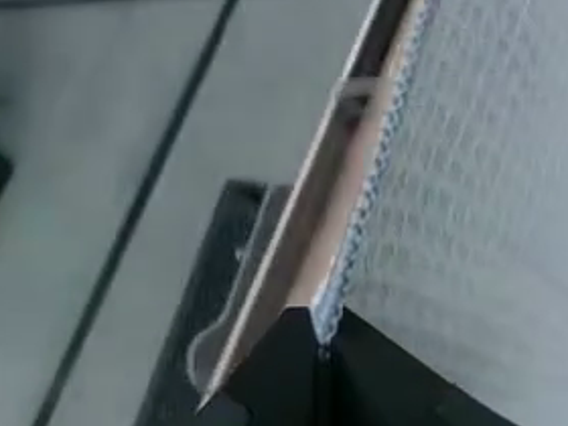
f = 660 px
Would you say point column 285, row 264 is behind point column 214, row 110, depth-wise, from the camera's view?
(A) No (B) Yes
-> (A) No
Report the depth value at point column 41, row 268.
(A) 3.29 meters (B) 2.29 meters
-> (B) 2.29 meters
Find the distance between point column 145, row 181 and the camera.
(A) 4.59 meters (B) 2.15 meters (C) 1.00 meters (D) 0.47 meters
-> (B) 2.15 meters
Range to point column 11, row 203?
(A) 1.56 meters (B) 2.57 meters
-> (B) 2.57 meters
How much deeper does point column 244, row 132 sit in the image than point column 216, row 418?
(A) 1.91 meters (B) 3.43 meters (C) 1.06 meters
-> (A) 1.91 meters
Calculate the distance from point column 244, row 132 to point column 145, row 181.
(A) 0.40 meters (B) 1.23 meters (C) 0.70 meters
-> (A) 0.40 meters
